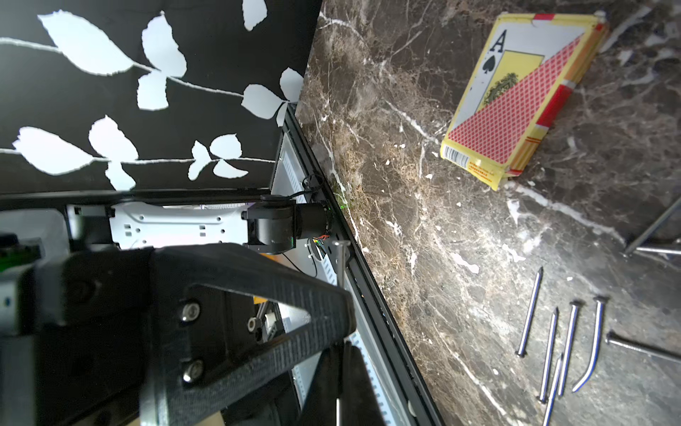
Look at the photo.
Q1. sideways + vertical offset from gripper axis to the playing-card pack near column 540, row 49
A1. Shift 137 mm right and 112 mm up.

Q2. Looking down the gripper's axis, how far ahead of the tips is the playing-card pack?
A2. 133 mm from the fingertips.

